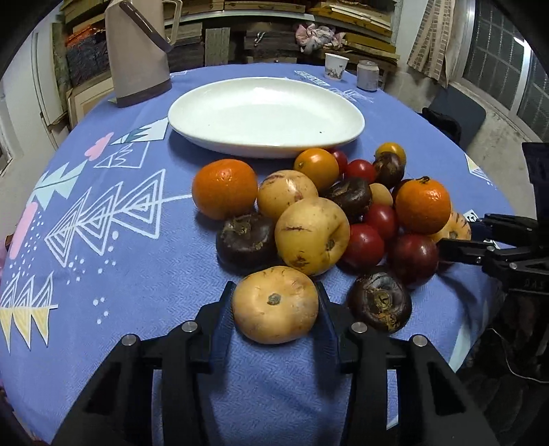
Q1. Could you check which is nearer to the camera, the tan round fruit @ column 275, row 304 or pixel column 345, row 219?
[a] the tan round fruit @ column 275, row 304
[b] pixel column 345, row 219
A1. a

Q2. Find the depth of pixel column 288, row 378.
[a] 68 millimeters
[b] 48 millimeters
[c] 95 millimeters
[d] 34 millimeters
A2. c

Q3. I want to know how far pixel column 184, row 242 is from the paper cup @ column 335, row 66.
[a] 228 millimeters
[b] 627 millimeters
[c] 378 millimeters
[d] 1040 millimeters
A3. b

